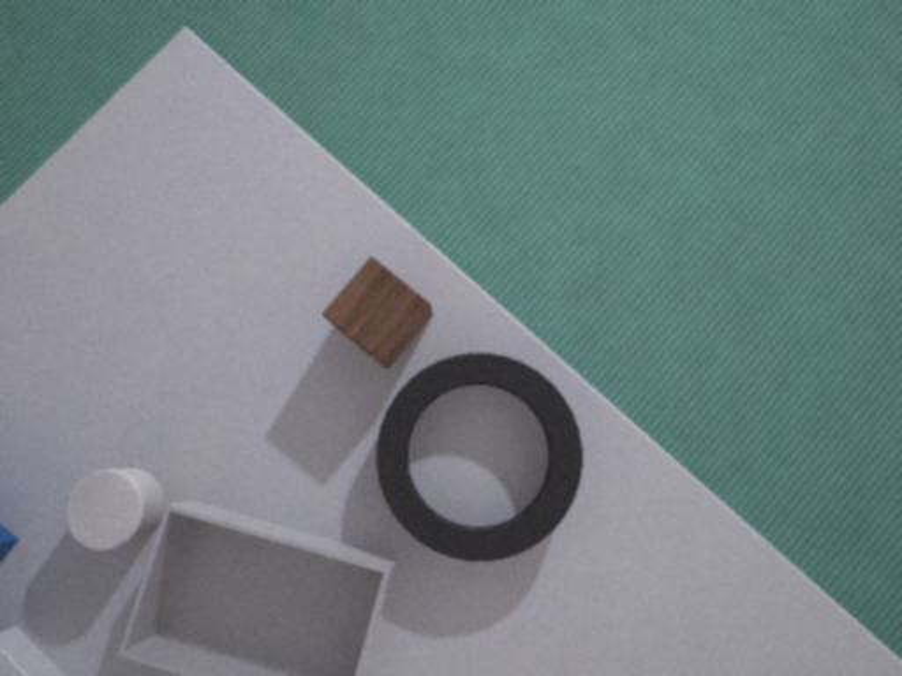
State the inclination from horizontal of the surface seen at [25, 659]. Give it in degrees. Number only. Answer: 89
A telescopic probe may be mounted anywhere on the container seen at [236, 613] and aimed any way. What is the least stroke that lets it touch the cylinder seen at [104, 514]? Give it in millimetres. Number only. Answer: 12
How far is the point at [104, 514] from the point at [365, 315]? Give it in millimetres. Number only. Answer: 164
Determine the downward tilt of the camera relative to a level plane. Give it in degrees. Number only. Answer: 82
